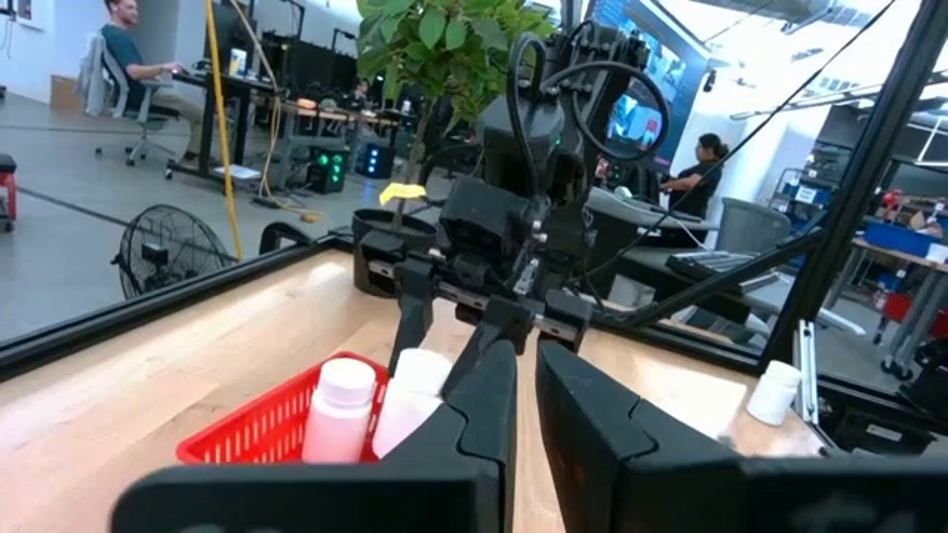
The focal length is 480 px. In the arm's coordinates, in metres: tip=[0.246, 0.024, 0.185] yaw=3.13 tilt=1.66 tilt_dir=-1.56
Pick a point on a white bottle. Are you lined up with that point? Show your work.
White bottle: pixel (341, 409)
Going straight down, the gripper lands: below the picture
Offset right in the picture ≈ -0.066 m
Offset up in the picture ≈ 0.172 m
Picture right, in the arm's axes = (cos(yaw), sin(yaw)) = (cos(3.13), sin(3.13)) = (-1.000, 0.012)
Picture up, in the arm's axes = (-sin(yaw), cos(yaw)) = (-0.012, -1.000)
Move = offset right × picture right + offset up × picture up = -0.066 × (-1.000, 0.012) + 0.172 × (-0.012, -1.000) = (0.064, -0.173) m
New position = tip + move = (0.246, 0.024) + (0.064, -0.173) = (0.310, -0.149) m
Length of the move = √(0.064² + (-0.173)²) = 0.184 m
Lined up (within 0.02 m)? 0.184 ≥ 0.02, so no
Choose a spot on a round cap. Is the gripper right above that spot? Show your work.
Round cap: pixel (422, 370)
Going straight down, the gripper lands: below the picture
Offset right in the picture ≈ -0.021 m
Offset up in the picture ≈ 0.186 m
Picture right, in the arm's axes = (cos(yaw), sin(yaw)) = (cos(3.13), sin(3.13)) = (-1.000, 0.012)
Picture up, in the arm's axes = (-sin(yaw), cos(yaw)) = (-0.012, -1.000)
Move = offset right × picture right + offset up × picture up = -0.021 × (-1.000, 0.012) + 0.186 × (-0.012, -1.000) = (0.019, -0.186) m
New position = tip + move = (0.246, 0.024) + (0.019, -0.186) = (0.265, -0.162) m
Length of the move = √(0.019² + (-0.186)²) = 0.187 m
Lined up (within 0.02 m)? 0.187 ≥ 0.02, so no
